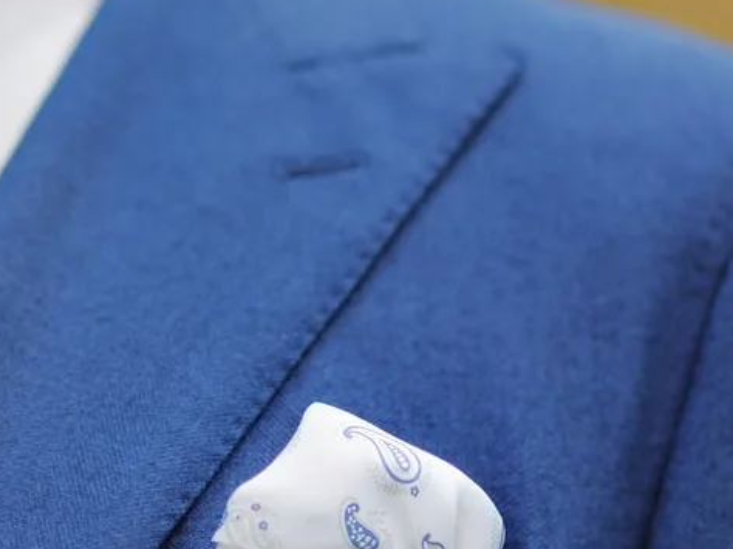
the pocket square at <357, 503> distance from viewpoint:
0.564 m
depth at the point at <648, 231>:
0.611 m
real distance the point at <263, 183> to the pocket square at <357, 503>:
0.093 m
